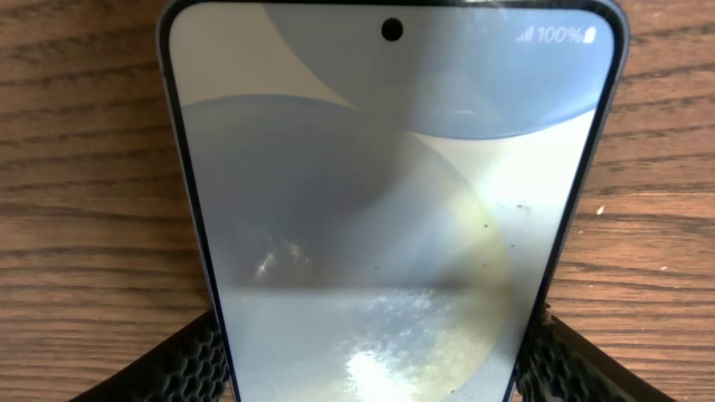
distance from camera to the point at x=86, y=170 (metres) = 0.076
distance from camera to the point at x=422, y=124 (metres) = 0.061
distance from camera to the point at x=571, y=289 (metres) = 0.092
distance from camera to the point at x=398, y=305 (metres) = 0.078
